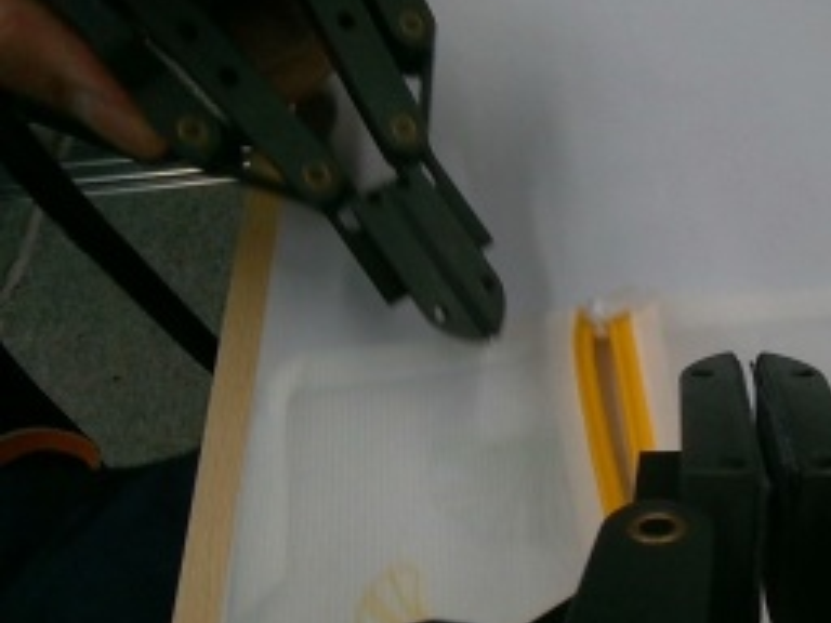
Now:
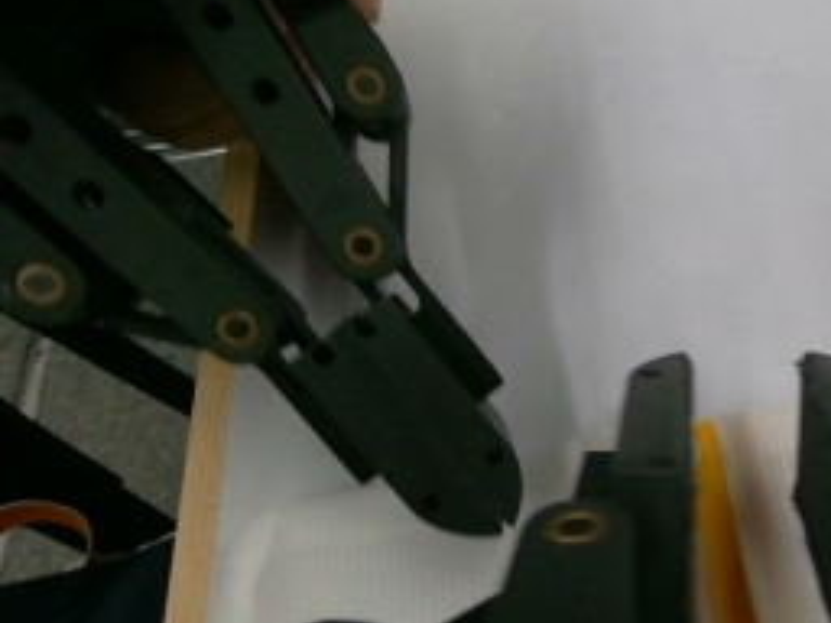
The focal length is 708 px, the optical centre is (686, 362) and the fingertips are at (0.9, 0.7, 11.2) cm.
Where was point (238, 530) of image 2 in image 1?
[271, 375]
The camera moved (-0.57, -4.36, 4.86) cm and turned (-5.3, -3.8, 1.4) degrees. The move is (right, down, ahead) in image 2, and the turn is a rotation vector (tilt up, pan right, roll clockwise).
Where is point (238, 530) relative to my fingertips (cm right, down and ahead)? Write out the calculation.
In image 1: (271, 375)
Lens distortion: small
With the camera's turn undone = (271, 375) rotated by (5.3, 3.8, -1.4) degrees = (331, 319)
Disparity in y = 319 - 530 = -211 px
Pixels from centre = 319 - 362 = -43 px
Depth = (focal length × move down - pixels from centre × move ahead) / disparity = (708 × (-4.36) - (-43) × 4.86) / (-211) = (-3086.88 - (-208.98)) / (-211) = -2877.9 / (-211) = 13.6 cm
Right of the camera = (x - centre x) × depth / focal length = (238 - 686) × 13.6 / 708 = -8.6 cm
Down from the camera = (y - centre y) × depth / focal length = (530 - 362) × 13.6 / 708 = 3.2 cm
From the fingertips = (right, down, depth) - fingertips = (-8.6, 3.2, 13.6) - (0.9, 0.7, 11.2) = (-9.5, 2.5, 2.4) cm
Would closing now pinch that exact spot? no
